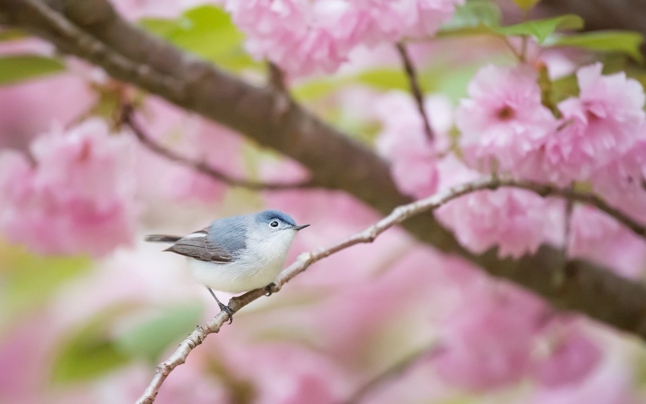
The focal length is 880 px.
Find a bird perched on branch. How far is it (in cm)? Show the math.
Pixel: (237, 251)
Endpoints: (146, 239), (308, 224)
Span in the image = √((308 − 146)² + (239 − 224)²) = 163 px
Real span ≈ 9.0 cm
Distance from the camera = focal length × real span / span in the image = 880 × 9.0 / 163 = 48.6 cm
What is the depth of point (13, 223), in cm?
64.2
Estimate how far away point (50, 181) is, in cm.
60.7
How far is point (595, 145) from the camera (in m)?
0.470
